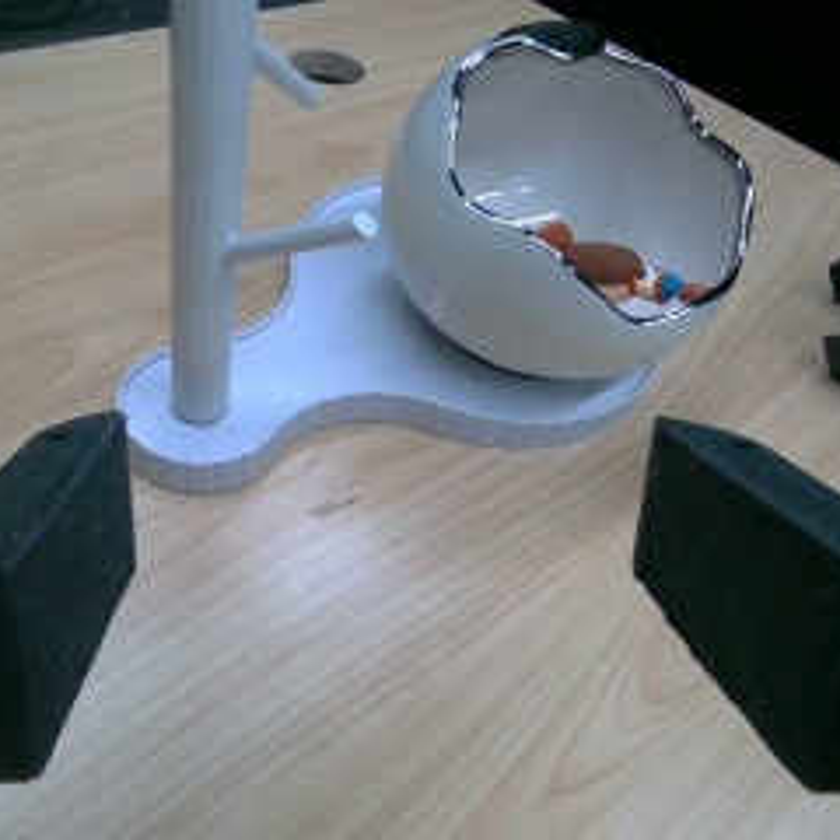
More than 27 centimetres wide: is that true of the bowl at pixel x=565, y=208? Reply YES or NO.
NO.
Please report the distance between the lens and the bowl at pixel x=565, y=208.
0.331 metres.
